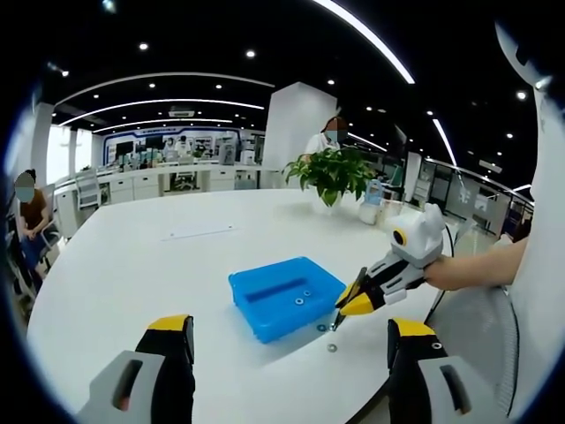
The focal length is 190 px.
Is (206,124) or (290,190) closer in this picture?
(290,190)

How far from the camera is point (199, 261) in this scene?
0.39 metres

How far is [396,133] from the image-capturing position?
162.4 cm

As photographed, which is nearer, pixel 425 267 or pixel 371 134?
pixel 425 267

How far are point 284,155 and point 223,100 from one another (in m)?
2.66

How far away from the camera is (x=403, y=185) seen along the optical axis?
1.72 meters

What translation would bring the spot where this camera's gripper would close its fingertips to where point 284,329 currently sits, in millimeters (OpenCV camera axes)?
(-16, 88, 124)

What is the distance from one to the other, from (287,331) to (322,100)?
11.727ft

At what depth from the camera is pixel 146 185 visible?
1.86m

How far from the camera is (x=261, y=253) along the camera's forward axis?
1.565ft

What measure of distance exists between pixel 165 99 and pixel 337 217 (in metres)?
5.00

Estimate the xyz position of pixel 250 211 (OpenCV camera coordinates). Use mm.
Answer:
(-184, -71, 776)

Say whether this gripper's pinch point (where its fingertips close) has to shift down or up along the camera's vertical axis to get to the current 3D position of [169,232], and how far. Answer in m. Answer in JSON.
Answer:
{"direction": "up", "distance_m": 0.044}

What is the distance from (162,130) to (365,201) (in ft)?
19.92

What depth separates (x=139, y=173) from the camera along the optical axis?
1.80 m

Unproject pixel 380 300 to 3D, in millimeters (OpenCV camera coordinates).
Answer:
(119, 99, 220)

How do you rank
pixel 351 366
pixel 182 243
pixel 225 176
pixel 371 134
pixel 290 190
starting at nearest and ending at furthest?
1. pixel 351 366
2. pixel 182 243
3. pixel 290 190
4. pixel 225 176
5. pixel 371 134

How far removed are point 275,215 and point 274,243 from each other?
0.24 m

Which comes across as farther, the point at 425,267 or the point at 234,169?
the point at 234,169

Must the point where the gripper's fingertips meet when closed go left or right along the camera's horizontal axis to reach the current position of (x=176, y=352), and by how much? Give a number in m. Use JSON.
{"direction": "left", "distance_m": 0.057}

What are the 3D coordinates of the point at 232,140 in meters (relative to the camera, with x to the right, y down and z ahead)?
(-1.883, -2.734, 5.085)

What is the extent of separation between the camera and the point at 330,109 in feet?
9.56

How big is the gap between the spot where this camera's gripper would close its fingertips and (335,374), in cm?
16.7

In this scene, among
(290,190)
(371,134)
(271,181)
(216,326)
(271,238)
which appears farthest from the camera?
(371,134)

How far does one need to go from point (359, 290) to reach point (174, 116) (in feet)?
20.33

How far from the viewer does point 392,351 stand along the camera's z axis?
0.233 ft

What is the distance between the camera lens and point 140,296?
9.74 inches
